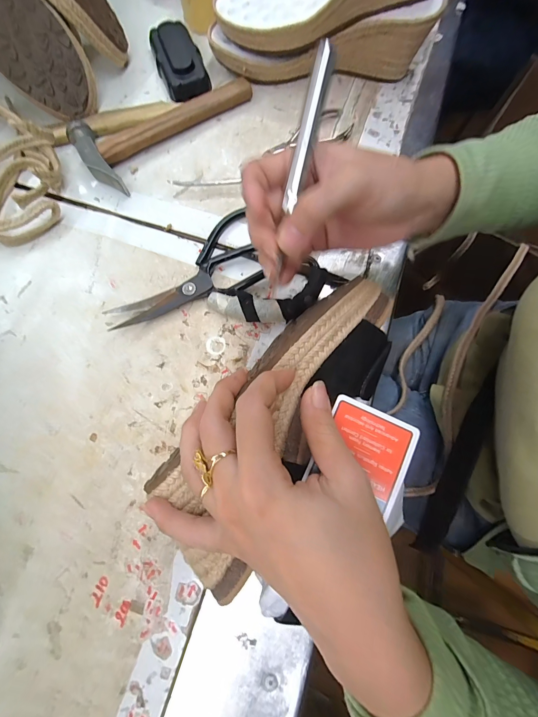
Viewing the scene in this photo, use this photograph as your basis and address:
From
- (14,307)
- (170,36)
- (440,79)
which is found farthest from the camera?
(440,79)

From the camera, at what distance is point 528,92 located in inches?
22.66

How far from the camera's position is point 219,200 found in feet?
1.018

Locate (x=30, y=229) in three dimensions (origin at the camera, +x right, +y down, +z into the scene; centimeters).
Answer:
(-23.5, -12.9, 29.1)

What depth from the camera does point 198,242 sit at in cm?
30.1

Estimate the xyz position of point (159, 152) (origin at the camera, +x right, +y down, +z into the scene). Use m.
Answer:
(-0.122, -0.231, 0.324)

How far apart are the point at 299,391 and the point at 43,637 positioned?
0.245m

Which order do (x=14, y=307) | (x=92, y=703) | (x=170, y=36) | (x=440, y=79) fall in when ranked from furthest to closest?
1. (x=440, y=79)
2. (x=170, y=36)
3. (x=14, y=307)
4. (x=92, y=703)

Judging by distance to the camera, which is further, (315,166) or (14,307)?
(14,307)

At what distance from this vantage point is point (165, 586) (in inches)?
9.29

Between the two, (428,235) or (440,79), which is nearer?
(428,235)

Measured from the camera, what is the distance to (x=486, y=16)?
0.547 m

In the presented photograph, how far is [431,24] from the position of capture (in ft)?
0.902

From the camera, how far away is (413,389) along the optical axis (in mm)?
442

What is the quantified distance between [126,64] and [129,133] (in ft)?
0.433

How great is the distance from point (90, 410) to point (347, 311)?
0.221 meters

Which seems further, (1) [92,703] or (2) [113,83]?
(2) [113,83]

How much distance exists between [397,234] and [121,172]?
0.297m

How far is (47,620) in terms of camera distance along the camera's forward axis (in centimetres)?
23.3

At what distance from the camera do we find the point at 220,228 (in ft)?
0.977

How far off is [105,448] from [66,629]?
0.117 m

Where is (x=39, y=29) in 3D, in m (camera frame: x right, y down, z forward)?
(-0.228, -0.328, 0.276)

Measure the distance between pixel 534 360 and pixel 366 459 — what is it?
0.420 ft
